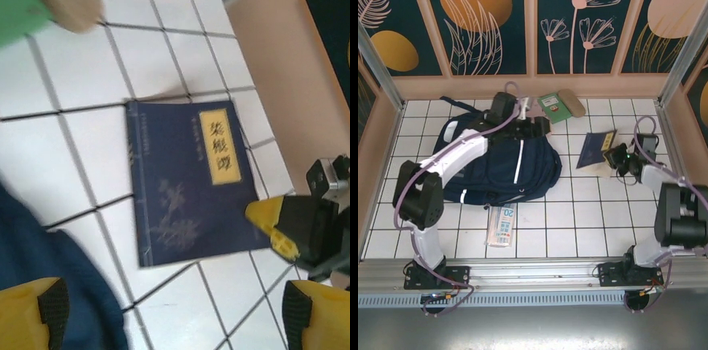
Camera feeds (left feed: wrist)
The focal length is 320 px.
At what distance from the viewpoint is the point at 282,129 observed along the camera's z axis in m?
0.65

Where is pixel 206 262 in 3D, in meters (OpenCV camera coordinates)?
(0.038, 0.107, 0.387)

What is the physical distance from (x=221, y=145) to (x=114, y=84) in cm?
14.0

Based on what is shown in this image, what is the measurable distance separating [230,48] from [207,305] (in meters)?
0.43

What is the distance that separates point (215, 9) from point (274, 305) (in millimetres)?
498

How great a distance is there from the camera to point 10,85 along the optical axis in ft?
0.92

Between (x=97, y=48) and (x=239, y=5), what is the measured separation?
0.42m

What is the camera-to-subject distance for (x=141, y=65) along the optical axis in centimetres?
40.0

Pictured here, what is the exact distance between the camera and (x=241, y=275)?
1.392ft

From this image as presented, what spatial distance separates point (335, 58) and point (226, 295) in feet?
1.48

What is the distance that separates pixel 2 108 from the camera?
27.0 cm

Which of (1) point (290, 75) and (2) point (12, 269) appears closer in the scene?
(2) point (12, 269)

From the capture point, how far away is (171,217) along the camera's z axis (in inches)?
12.89

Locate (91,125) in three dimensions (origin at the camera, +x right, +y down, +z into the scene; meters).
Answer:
(-0.086, -0.051, 0.327)

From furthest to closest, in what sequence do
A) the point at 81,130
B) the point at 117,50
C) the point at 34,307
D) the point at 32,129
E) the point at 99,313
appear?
the point at 117,50
the point at 81,130
the point at 32,129
the point at 99,313
the point at 34,307

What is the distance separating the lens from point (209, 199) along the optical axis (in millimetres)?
338

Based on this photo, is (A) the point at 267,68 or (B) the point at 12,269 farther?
(A) the point at 267,68

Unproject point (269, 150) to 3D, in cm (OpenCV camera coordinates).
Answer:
(16.5, -4.2, 56.0)

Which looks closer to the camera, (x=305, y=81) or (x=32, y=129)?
(x=32, y=129)

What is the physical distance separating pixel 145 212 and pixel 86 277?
0.386 ft

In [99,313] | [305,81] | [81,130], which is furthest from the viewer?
[305,81]

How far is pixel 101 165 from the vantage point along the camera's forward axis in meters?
0.32

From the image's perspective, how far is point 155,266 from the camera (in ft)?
1.03
